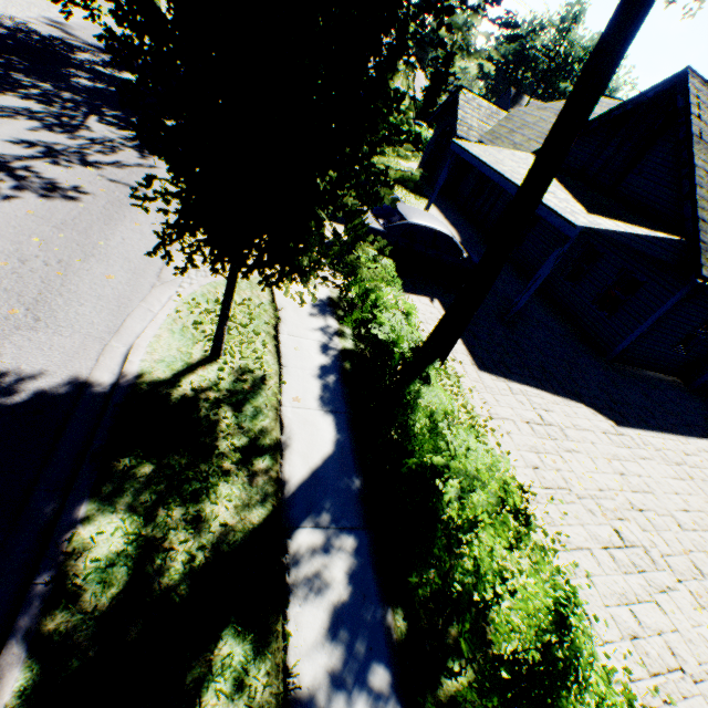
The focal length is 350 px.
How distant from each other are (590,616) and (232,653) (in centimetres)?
466

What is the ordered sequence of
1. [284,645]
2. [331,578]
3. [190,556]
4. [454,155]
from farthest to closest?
[454,155], [331,578], [190,556], [284,645]

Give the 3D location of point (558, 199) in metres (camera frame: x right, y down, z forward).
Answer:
(6.19, -4.68, 10.73)

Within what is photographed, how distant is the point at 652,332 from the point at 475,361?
7369 mm

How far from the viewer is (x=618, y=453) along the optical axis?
8.09 metres

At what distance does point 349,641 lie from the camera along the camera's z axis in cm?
348

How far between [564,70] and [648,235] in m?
94.6

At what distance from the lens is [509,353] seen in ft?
31.8

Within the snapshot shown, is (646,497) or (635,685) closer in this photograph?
(635,685)

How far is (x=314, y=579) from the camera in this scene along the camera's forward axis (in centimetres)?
376

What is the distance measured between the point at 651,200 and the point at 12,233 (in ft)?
55.4

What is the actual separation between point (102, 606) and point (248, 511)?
1419 mm

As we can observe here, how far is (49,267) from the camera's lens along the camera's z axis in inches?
223

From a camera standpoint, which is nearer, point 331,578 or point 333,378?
point 331,578

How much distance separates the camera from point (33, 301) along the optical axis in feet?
16.6

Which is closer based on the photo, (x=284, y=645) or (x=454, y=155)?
(x=284, y=645)

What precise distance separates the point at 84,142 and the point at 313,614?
39.5 ft

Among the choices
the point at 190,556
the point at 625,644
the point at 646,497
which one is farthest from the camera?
the point at 646,497

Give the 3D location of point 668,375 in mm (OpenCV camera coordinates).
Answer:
(11988, 822, 13484)

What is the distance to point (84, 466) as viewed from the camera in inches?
146

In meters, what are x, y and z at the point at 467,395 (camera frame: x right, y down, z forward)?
(2.40, 0.88, 7.48)

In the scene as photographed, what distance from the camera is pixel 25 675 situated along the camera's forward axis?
2.58 metres

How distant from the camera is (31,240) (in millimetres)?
5938
